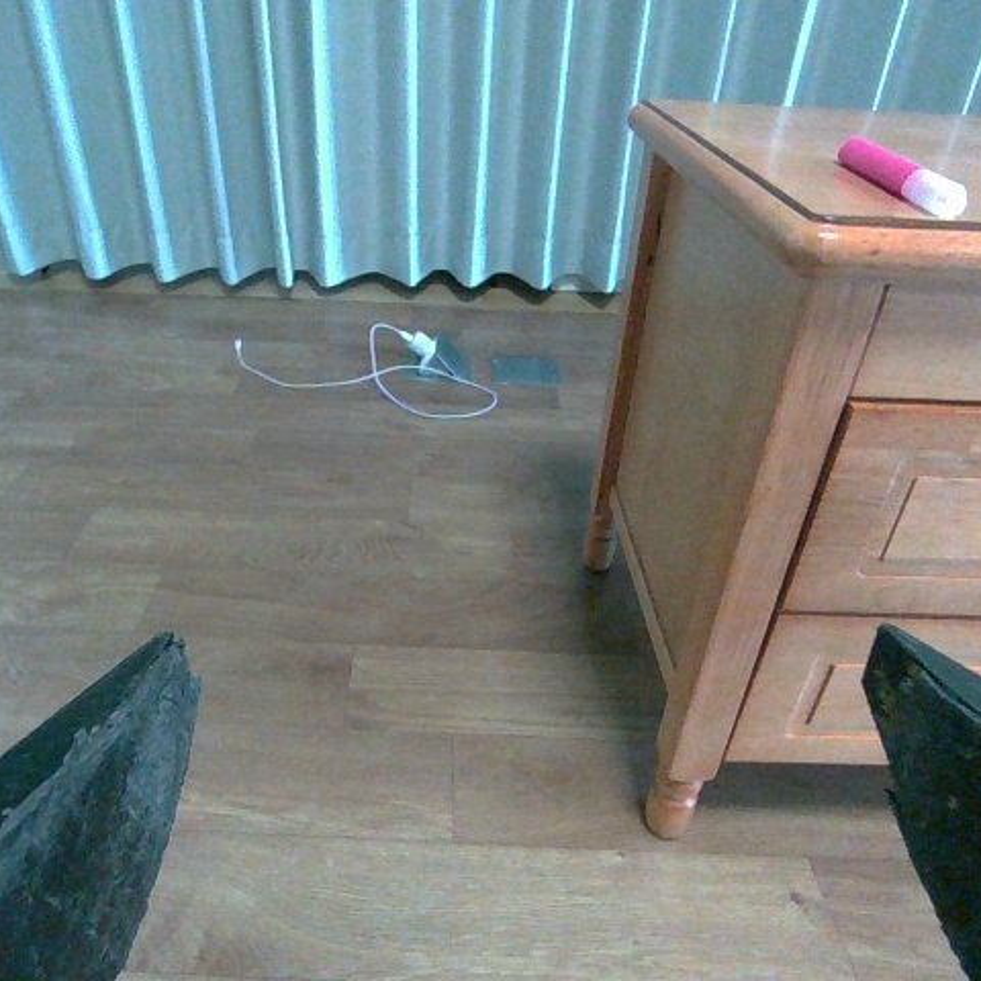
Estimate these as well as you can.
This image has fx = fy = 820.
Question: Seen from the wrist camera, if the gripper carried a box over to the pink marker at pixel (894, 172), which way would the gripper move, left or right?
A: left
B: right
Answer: B

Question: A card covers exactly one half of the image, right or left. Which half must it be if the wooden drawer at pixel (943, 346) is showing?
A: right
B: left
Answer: B

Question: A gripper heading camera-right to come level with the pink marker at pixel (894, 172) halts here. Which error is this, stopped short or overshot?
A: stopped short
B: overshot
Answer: A

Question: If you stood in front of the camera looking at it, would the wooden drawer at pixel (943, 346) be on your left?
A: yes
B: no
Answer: A

